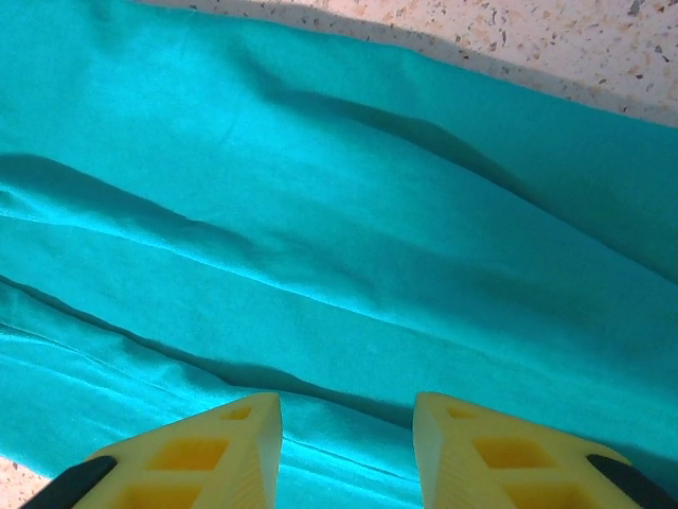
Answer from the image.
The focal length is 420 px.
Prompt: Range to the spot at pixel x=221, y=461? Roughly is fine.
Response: about 63 mm

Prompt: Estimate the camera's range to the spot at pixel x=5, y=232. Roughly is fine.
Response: about 186 mm

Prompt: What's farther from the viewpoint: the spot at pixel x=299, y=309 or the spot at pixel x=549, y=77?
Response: the spot at pixel x=299, y=309

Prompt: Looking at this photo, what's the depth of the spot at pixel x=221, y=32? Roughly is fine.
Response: about 143 mm

